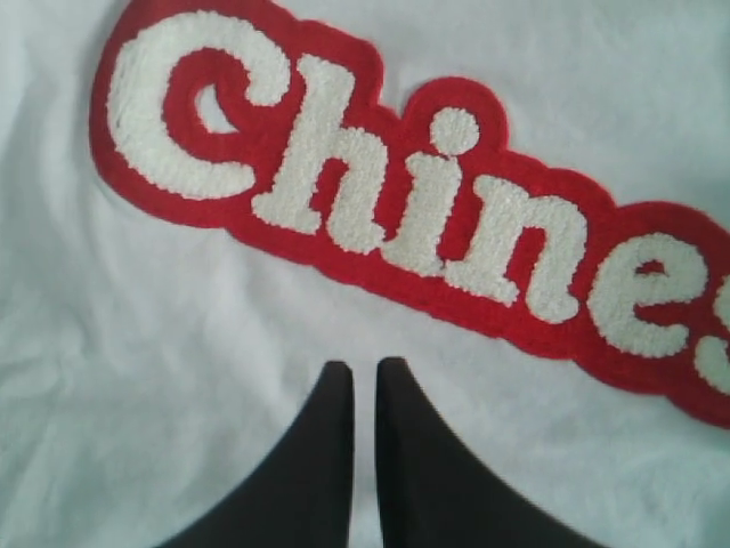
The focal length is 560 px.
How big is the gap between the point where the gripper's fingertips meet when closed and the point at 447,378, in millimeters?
94

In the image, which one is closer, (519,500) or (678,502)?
(519,500)

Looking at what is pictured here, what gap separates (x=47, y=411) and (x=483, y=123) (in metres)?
0.199

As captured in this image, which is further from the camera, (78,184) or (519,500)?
(78,184)

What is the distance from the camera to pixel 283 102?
0.691 feet

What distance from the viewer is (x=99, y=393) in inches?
8.54

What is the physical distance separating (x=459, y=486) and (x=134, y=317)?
0.565ft

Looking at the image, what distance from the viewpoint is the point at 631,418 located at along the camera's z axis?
202 mm

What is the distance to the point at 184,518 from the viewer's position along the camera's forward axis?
0.699 feet

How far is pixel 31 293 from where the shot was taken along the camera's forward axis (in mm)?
219

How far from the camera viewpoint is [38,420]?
0.219m

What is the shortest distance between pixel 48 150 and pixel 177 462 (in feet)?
0.412

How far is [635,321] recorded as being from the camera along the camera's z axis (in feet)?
0.663

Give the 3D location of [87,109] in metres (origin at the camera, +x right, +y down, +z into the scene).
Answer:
(-0.100, -0.051, 0.206)

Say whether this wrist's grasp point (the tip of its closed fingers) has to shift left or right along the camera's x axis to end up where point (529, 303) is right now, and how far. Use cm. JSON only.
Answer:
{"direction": "right", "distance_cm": 5.9}

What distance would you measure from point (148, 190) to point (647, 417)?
0.197 m

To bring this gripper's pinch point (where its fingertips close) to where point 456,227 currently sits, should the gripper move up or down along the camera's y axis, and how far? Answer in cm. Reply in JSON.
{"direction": "up", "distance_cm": 4.2}

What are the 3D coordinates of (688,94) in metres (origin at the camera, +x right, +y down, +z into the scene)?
(0.116, -0.056, 0.202)

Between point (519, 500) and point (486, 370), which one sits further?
point (486, 370)

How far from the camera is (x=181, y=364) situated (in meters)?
0.213

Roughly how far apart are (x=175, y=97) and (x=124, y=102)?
0.69 inches

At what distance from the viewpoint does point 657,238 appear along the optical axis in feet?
0.665

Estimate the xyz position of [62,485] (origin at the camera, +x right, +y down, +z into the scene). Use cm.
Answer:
(-11.6, 9.1, 21.9)

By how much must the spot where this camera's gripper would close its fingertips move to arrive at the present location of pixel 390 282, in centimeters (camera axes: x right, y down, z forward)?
(0.9, -2.2, 8.9)

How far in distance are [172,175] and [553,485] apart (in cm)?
17.6
